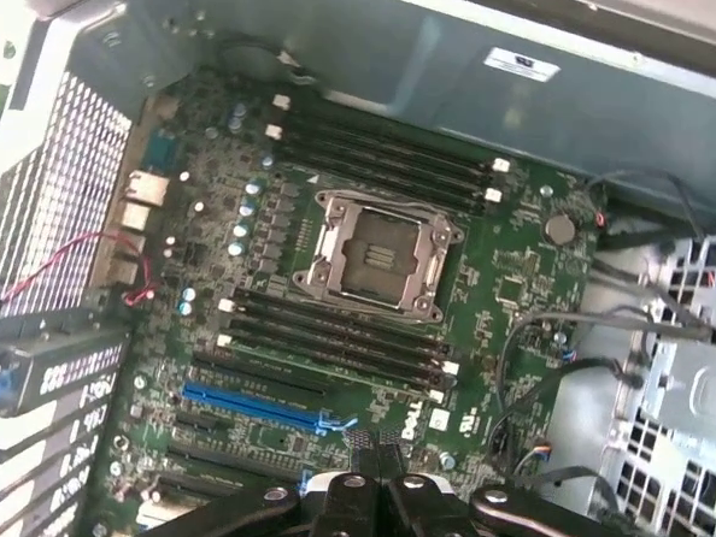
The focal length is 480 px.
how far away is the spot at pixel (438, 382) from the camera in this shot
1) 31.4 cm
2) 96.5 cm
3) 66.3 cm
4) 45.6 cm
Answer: 1
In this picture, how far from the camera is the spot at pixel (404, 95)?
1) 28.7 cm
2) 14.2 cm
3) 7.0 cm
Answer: 1
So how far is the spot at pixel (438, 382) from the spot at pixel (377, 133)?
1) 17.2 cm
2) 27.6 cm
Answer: 1
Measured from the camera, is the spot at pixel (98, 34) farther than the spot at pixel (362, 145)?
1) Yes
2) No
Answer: 2
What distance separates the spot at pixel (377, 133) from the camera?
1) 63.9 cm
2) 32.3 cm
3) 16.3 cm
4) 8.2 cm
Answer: 2
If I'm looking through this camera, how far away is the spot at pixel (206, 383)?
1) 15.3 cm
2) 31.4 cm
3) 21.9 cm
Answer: 2
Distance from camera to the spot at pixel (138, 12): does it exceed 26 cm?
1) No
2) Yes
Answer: 1
